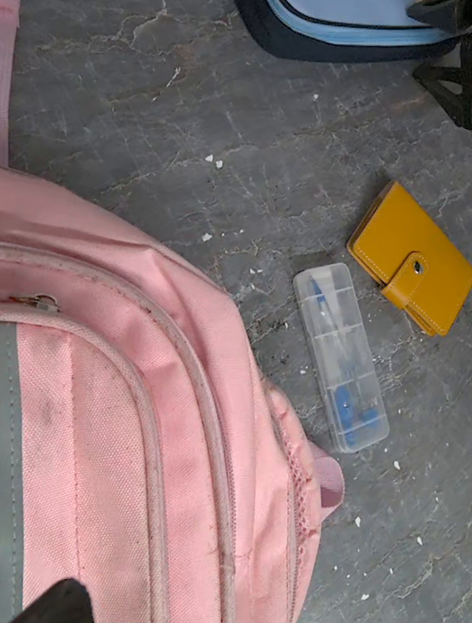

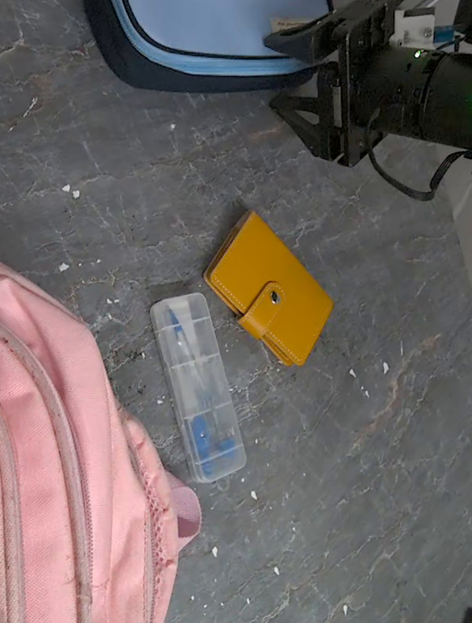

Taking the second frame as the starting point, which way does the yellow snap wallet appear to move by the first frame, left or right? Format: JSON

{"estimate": "right"}

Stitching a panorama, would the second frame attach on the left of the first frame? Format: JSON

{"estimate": "no"}

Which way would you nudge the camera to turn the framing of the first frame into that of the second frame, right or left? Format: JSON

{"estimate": "right"}

